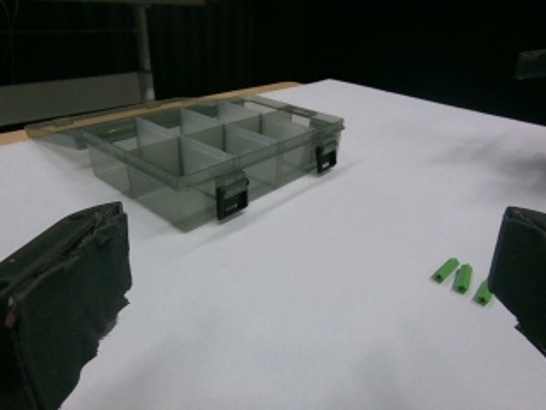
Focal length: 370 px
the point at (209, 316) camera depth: 18.9cm
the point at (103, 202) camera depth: 28.2cm
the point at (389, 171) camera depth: 36.1cm
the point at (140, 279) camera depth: 20.9cm
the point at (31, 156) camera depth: 34.5cm
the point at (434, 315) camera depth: 20.0cm
